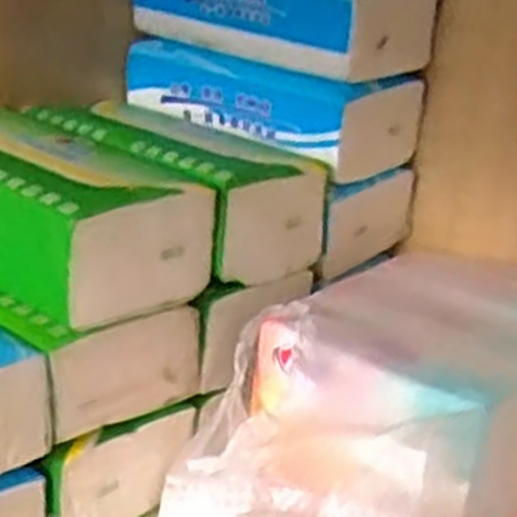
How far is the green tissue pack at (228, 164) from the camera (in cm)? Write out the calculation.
Endpoints: (22, 111), (324, 205)
Physical span ≈ 17.9 cm
Span in pixels = √((324 − 22)² + (205 − 111)²) = 316 px
Focal length ≈ 970 px
Distance = focal length × physical span ÷ span in pixels = 970 × 17.9 ÷ 316 = 54.9 cm
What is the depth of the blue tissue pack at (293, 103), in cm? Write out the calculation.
Endpoints: (125, 93), (419, 135)
Physical span ≈ 18.8 cm
Span in pixels = √((419 − 125)² + (135 − 93)²) = 297 px
Distance = focal length × physical span ÷ span in pixels = 970 × 18.8 ÷ 297 = 61.4 cm
